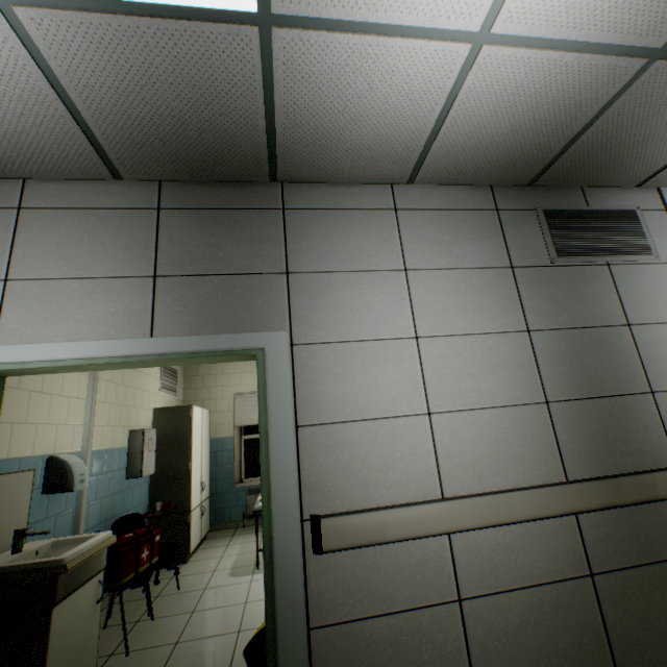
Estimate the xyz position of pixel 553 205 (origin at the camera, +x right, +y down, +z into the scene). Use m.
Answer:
(1.76, -1.02, 2.66)

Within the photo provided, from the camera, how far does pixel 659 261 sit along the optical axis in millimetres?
2641

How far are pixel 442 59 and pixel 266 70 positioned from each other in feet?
2.86

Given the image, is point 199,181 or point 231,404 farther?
point 231,404

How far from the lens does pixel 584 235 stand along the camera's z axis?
2.61 metres

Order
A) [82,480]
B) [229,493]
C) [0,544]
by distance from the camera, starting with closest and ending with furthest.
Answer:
[0,544], [82,480], [229,493]

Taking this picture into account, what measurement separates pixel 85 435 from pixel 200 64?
134 inches

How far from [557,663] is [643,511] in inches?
40.2

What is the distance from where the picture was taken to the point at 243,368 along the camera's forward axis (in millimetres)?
6910

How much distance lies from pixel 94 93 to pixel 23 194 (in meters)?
0.95

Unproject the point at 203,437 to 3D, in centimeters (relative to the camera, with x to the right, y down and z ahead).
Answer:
(-220, 176, 566)

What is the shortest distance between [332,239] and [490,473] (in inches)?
70.7

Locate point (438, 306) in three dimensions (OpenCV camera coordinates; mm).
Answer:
(713, -181, 2270)

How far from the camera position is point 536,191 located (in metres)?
2.68

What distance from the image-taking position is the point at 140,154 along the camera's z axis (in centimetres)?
202

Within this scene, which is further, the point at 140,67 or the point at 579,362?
the point at 579,362

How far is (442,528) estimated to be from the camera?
184 cm

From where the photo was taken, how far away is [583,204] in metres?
2.70

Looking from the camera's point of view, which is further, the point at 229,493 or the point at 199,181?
the point at 229,493

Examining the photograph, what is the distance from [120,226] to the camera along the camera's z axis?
6.99 feet

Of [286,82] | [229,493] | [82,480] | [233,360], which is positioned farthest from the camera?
[229,493]

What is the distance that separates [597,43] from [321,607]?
10.4ft

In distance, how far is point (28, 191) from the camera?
83.4 inches
